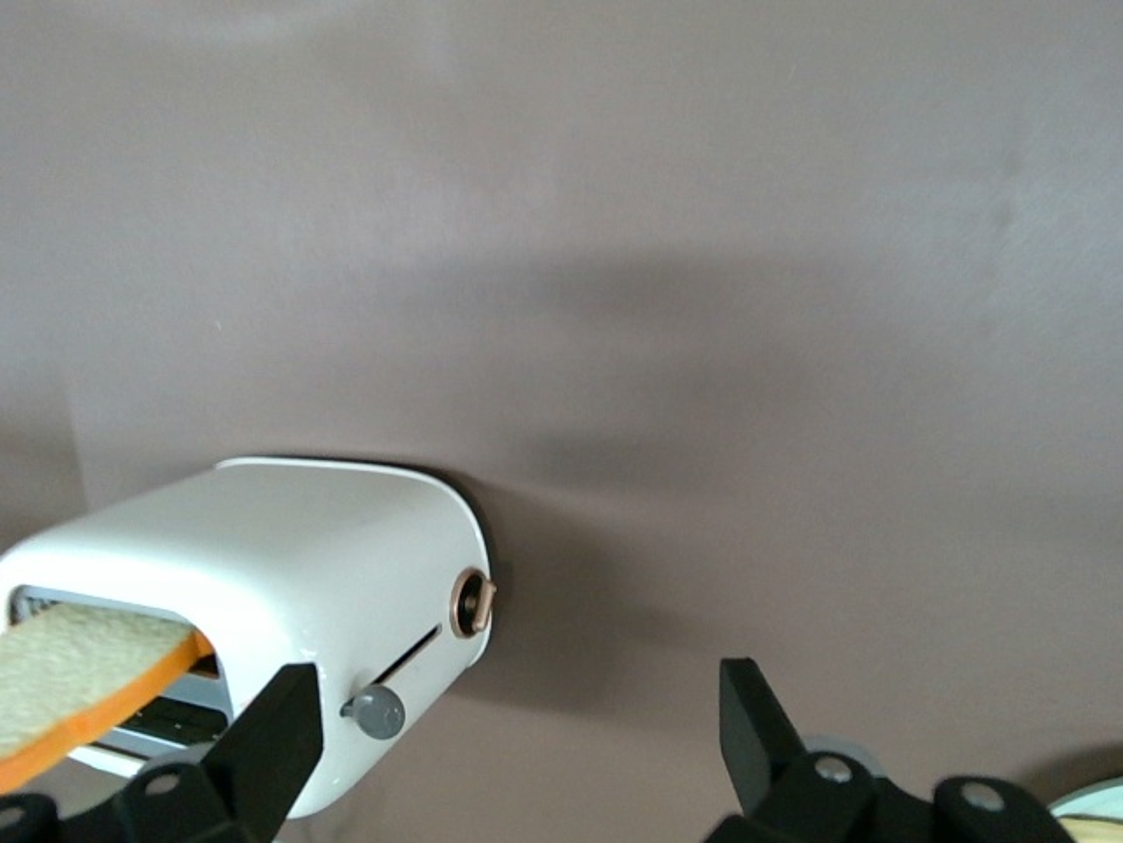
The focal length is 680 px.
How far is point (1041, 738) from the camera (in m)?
0.33
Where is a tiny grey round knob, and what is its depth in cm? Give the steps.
Position in the image: (376, 706)
Opposite edges: (359, 694), (399, 731)
Span in pixels = √((399 − 359)² + (731 − 694)²) = 54 px
Physical span ≈ 2.4 cm
Distance from the camera = focal length × physical span / span in pixels = 680 × 2.4 / 54 = 30.2 cm
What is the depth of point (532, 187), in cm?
36.3
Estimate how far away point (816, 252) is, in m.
0.32
